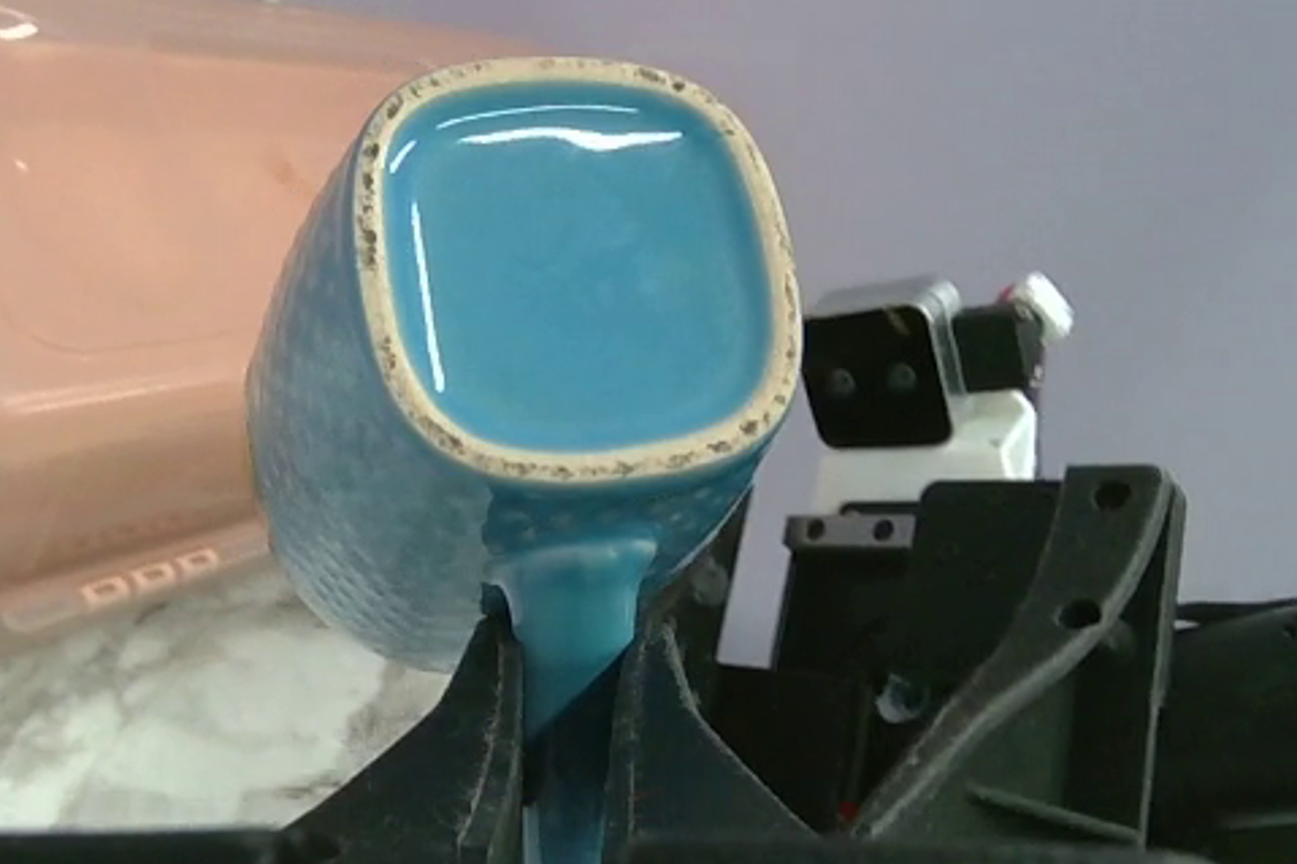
Please work out how wide the blue mug is. In centimetres, please. Round it. Approximately 6 centimetres
